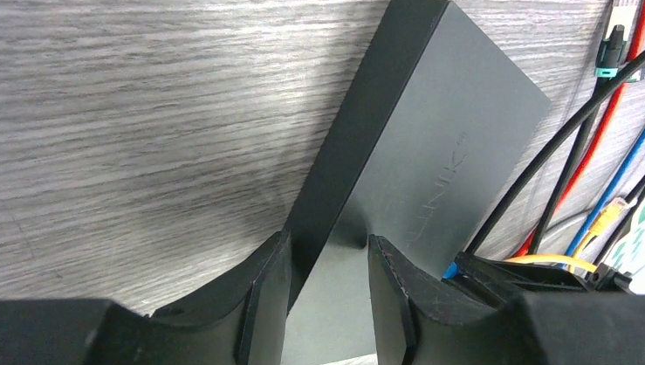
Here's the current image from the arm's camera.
distance from camera to the spot at pixel column 316, row 14 (metres): 0.122
depth difference (the spot at pixel column 241, row 218 farther than the spot at pixel column 235, row 292) (metres): 0.060
closer one (the spot at pixel column 47, row 223, the spot at pixel column 623, row 251): spot at pixel column 47, row 223
the spot at pixel column 184, row 72 z distance from camera (metres): 0.109
the spot at pixel column 24, row 319 depth value (metres): 0.034
